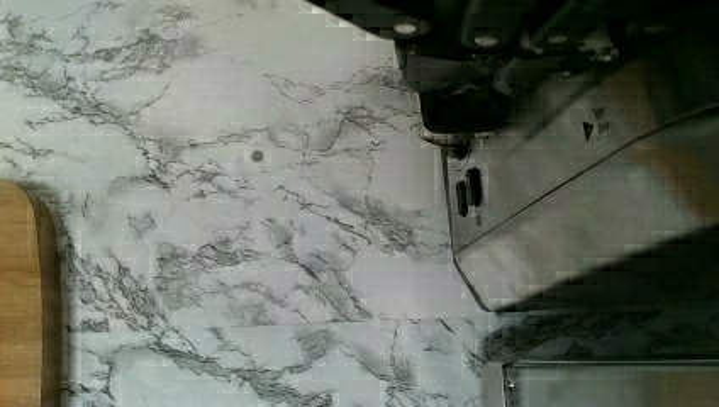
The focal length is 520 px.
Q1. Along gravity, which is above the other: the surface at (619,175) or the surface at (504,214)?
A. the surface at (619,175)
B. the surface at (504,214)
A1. A.

